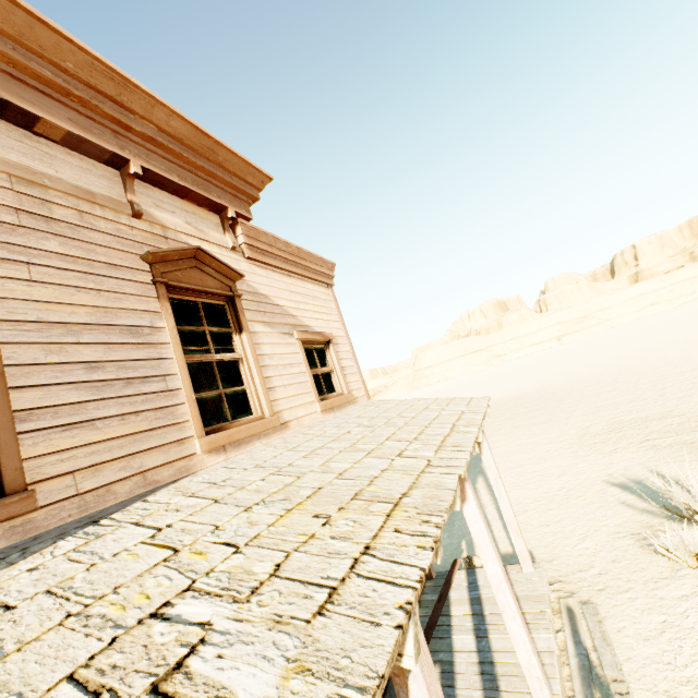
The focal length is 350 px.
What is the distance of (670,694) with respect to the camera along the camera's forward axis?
12.5ft

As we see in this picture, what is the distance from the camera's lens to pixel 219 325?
181 inches

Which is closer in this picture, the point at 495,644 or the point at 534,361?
the point at 495,644

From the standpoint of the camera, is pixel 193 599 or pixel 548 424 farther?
pixel 548 424

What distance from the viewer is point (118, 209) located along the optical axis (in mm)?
3535

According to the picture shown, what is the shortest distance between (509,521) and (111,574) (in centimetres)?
614

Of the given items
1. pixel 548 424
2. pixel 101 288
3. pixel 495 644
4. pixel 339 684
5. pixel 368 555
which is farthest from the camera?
pixel 548 424

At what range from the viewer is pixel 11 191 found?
2758mm

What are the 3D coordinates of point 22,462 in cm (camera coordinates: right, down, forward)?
(-208, 73, 223)

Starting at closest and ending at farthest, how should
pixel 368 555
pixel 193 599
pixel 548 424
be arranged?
pixel 193 599, pixel 368 555, pixel 548 424

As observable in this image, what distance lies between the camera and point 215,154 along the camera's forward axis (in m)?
4.64

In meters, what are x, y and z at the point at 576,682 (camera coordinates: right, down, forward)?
(2.75, 4.04, 4.23)

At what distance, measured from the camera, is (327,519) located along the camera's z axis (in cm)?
205

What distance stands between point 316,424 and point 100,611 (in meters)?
3.76

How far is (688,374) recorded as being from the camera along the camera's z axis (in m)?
17.0

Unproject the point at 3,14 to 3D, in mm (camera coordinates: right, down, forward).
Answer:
(-2672, -2587, 2701)

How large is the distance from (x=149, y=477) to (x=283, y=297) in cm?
350

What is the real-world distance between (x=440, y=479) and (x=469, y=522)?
190 cm

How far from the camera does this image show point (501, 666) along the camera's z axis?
4.31 m

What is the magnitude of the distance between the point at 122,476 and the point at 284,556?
1.79 metres

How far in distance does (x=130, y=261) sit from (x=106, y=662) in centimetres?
331

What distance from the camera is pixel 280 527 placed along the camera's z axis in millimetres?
2004

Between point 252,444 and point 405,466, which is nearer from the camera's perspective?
point 405,466
